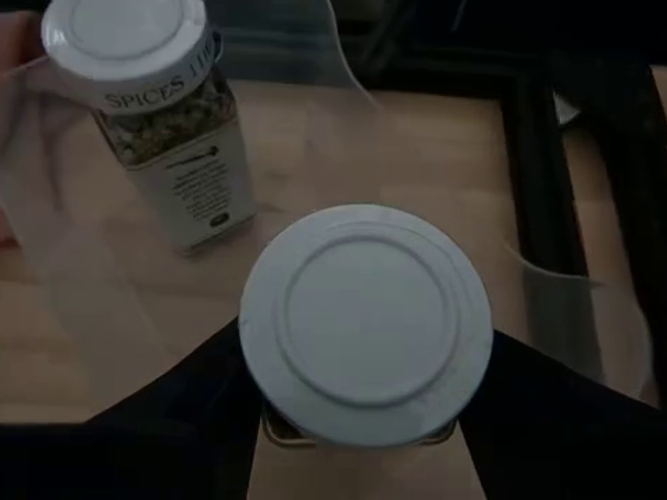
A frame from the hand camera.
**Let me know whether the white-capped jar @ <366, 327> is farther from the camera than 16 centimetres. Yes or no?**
no

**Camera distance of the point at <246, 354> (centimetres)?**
7.8

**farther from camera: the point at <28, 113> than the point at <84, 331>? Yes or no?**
yes

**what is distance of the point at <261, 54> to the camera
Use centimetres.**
26.4

